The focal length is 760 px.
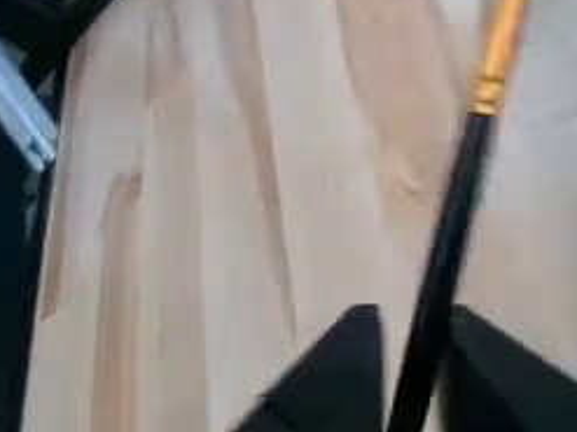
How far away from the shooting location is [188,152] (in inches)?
14.18

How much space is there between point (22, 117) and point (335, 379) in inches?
18.43

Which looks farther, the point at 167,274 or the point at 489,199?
the point at 167,274

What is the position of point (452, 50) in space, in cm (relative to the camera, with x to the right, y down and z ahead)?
(5.4, -5.5, 24.6)

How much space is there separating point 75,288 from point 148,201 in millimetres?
63

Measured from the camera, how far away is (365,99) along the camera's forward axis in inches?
10.69

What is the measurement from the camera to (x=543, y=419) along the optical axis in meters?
0.070

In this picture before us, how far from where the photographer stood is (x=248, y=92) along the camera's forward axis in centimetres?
33.9

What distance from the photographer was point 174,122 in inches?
15.18

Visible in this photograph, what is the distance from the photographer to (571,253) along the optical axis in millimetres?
182

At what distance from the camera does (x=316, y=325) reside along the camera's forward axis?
244mm

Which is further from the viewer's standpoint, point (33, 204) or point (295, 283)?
point (33, 204)

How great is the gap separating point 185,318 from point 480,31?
156mm

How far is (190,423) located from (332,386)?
8.18 inches

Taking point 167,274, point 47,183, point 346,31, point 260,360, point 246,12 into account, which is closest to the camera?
point 260,360

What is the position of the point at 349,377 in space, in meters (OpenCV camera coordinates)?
(0.007, 0.017, 0.081)

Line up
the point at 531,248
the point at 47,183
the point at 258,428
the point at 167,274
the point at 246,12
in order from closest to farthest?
the point at 258,428 → the point at 531,248 → the point at 167,274 → the point at 246,12 → the point at 47,183

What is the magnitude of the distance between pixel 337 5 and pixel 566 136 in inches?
5.59

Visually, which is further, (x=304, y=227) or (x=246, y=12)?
(x=246, y=12)

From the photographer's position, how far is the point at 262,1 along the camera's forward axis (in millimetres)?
364

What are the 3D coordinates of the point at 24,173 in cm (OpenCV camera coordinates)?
(-18.1, -2.9, 54.1)

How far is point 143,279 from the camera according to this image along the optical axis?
0.343 meters

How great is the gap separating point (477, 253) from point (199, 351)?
0.124 metres
